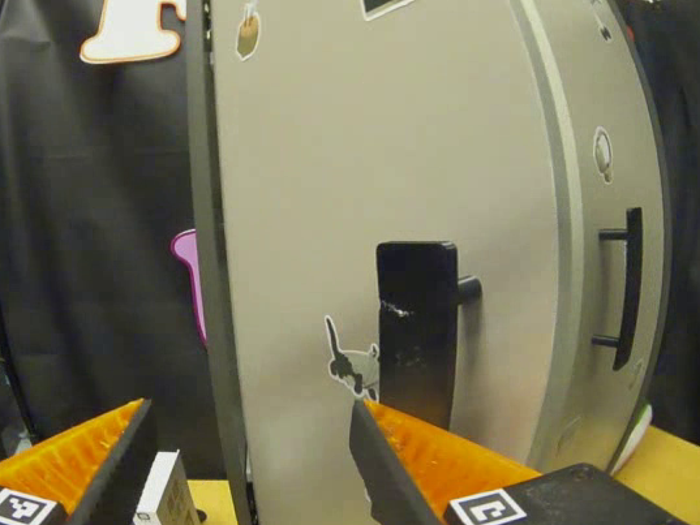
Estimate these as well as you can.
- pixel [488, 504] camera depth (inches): 3
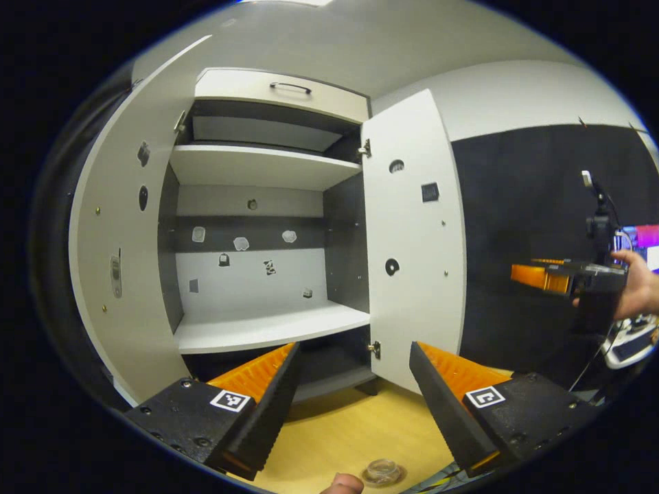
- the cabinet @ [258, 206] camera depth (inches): 26
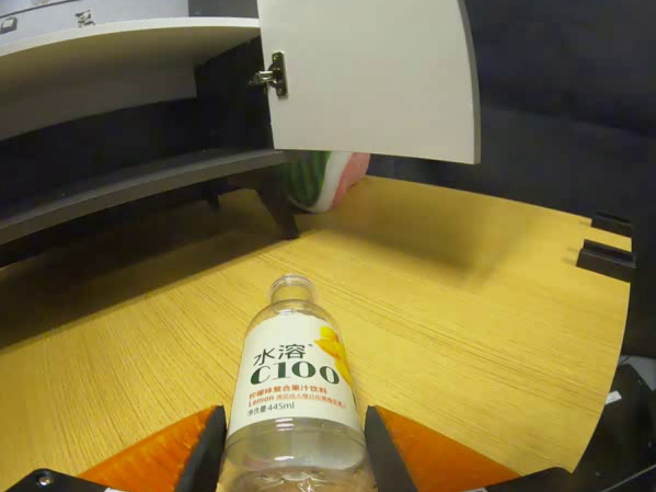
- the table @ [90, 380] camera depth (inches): 8
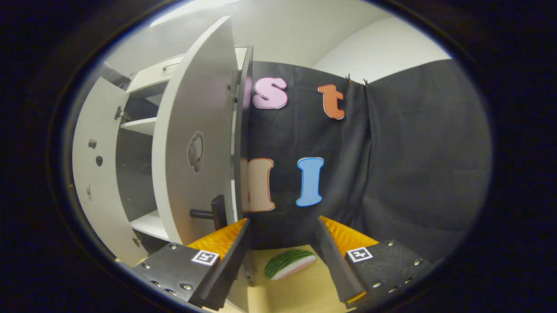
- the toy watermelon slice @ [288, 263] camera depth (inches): 18
